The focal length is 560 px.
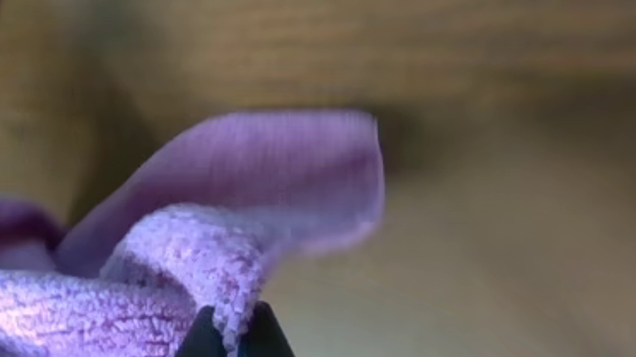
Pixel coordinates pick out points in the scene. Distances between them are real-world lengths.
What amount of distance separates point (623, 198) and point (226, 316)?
245 mm

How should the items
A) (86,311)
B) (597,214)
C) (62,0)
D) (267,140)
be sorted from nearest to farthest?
(86,311)
(597,214)
(267,140)
(62,0)

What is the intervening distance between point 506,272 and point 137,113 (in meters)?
0.243

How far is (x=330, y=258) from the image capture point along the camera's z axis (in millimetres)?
307

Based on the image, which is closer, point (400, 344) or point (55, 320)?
point (55, 320)

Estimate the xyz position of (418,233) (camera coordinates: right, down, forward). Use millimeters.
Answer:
(50, 28, 298)

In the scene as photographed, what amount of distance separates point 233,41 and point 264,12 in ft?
0.090

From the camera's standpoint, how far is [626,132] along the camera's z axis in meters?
0.284

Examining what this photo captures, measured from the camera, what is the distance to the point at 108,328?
0.430ft

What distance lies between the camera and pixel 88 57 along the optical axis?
0.390 metres

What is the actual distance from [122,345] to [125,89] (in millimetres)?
278

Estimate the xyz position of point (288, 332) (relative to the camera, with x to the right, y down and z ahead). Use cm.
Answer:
(-1.7, 8.2, 30.3)

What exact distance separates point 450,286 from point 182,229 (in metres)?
0.185

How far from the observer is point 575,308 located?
0.893 ft

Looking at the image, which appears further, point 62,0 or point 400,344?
point 62,0

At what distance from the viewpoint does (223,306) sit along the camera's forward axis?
0.296ft

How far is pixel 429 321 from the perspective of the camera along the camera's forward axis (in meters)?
0.287

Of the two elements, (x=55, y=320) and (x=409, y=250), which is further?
(x=409, y=250)

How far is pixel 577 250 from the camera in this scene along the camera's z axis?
0.278 metres

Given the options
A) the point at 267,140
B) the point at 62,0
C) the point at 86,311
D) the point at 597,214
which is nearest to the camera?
the point at 86,311

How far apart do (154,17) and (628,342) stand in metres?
0.331

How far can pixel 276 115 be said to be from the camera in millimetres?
332

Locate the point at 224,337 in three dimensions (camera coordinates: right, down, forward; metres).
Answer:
(-0.014, 0.023, 0.081)
